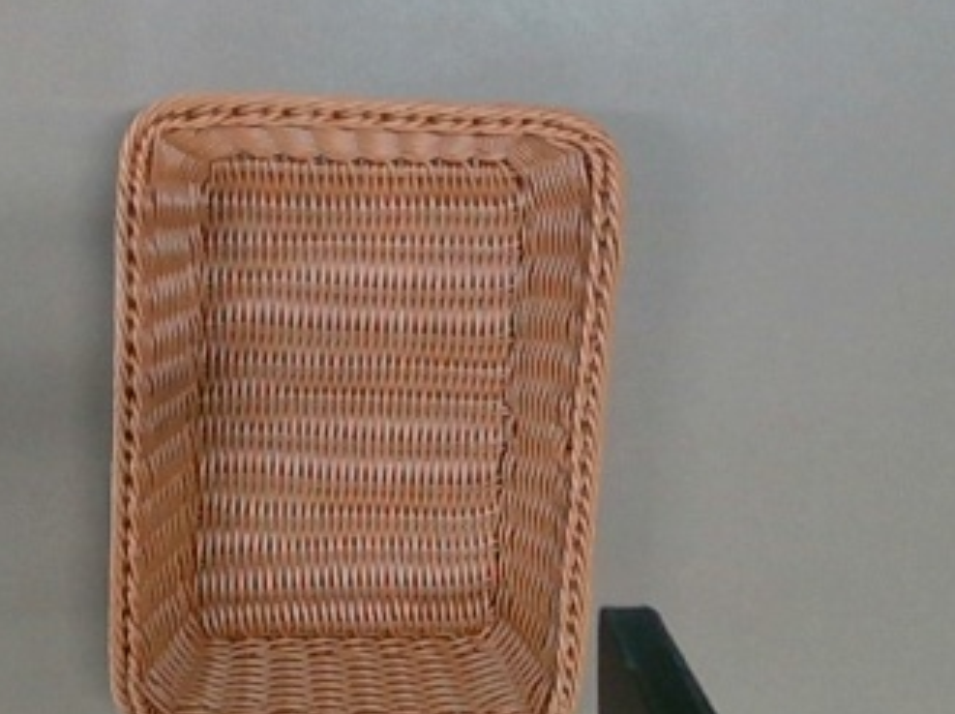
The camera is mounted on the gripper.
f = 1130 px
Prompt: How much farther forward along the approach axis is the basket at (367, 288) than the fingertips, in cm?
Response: Approximately 43.6 cm.

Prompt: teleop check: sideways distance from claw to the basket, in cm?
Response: Just about 2.7 cm right.

